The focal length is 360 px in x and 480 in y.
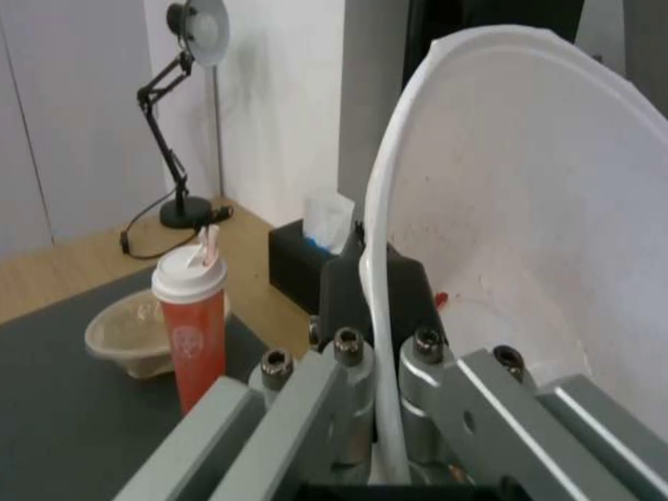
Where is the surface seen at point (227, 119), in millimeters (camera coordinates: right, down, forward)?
(-334, -307, 1107)

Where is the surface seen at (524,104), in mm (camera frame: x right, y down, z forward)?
(90, -52, 167)

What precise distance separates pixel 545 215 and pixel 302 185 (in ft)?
2.478

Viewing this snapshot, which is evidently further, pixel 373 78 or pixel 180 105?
pixel 180 105

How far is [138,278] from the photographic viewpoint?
79.0 centimetres

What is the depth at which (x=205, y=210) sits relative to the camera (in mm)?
1028

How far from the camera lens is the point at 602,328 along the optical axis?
18.4 centimetres

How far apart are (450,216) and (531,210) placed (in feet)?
0.149

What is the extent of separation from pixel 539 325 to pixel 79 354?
2.303 feet

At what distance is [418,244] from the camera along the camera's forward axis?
18.3 cm

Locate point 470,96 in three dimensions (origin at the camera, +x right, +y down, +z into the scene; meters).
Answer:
(0.062, -0.053, 0.161)

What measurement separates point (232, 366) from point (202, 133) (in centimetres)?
75.8

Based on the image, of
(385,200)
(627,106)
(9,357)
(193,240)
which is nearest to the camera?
(385,200)

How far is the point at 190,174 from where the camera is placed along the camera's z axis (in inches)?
51.09

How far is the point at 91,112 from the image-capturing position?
3.983 feet

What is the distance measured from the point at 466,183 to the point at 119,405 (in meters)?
0.566

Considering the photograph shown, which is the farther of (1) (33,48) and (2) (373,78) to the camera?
(1) (33,48)

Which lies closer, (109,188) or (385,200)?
(385,200)

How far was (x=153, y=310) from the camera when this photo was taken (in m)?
0.613

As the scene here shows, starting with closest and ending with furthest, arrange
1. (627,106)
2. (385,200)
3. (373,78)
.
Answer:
(385,200) < (627,106) < (373,78)

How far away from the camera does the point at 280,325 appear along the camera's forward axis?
2.293 feet

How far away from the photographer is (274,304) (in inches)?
29.47

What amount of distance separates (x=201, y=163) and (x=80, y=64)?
45.0 centimetres
